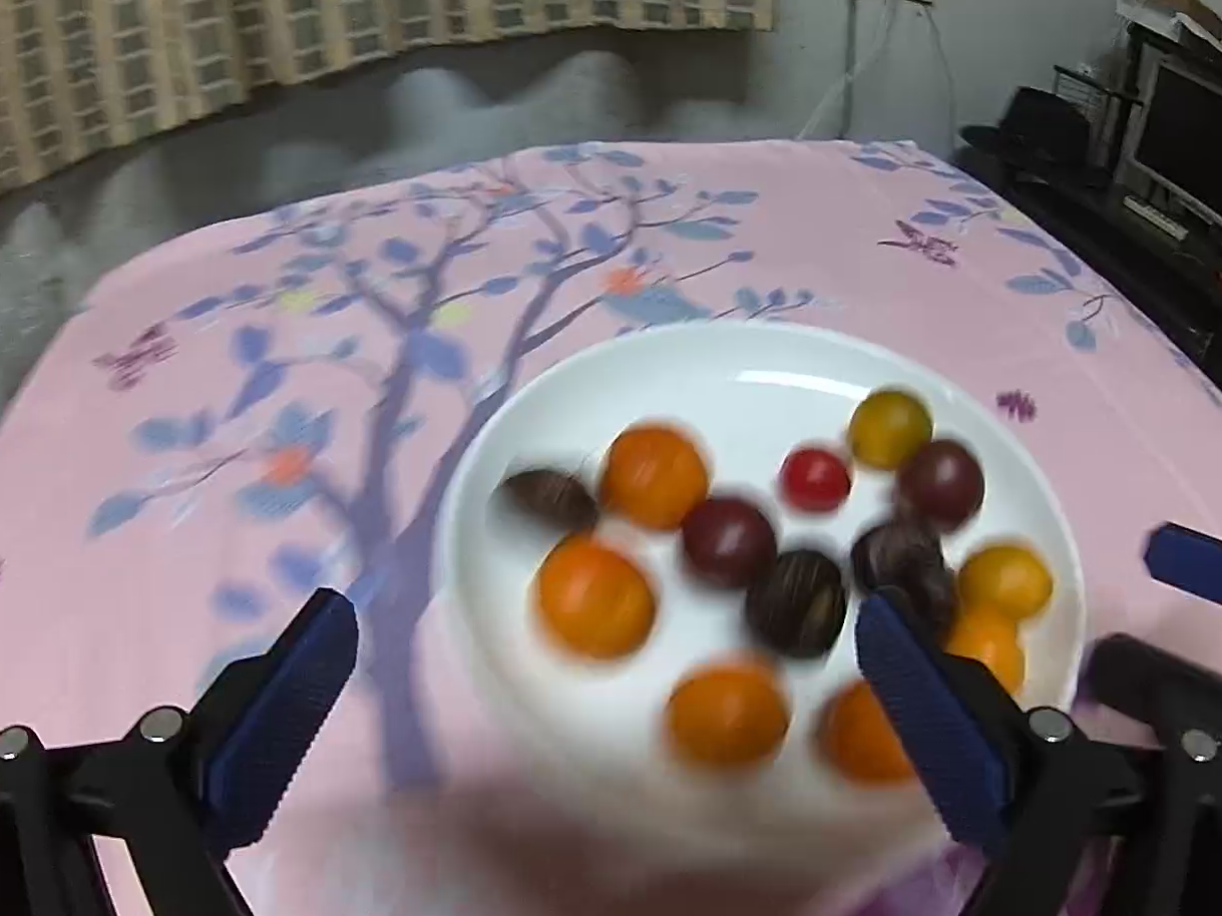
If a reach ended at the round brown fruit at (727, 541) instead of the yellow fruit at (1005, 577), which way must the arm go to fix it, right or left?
right
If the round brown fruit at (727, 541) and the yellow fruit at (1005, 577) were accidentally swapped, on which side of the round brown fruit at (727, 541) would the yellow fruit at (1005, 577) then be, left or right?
left
